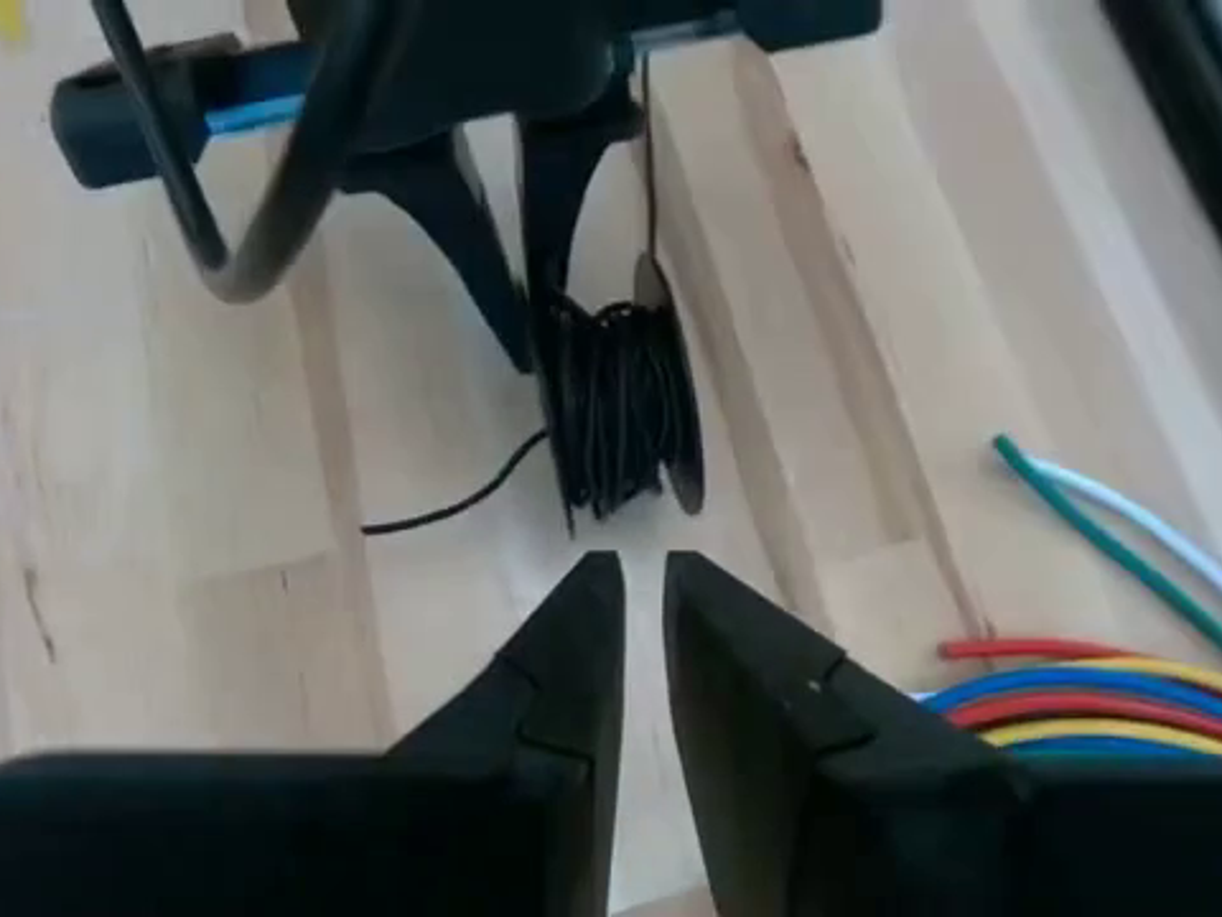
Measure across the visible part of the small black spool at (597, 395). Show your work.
Real size: about 3.7 cm
Edges: (543, 406), (691, 379)
Apparent size = sqrt((691 - 543)^2 + (406 - 379)^2) = 150 px
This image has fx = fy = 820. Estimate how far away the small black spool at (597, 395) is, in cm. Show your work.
Depth = focal length * real size / apparent size = 820 * 3.7 / 150 = 20.2 cm
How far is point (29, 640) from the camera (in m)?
0.212
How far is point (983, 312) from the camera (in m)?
0.270
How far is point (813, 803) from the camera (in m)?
0.059
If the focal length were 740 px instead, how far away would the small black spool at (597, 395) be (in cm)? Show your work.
Depth = focal length * real size / apparent size = 740 * 3.7 / 150 = 18.3 cm
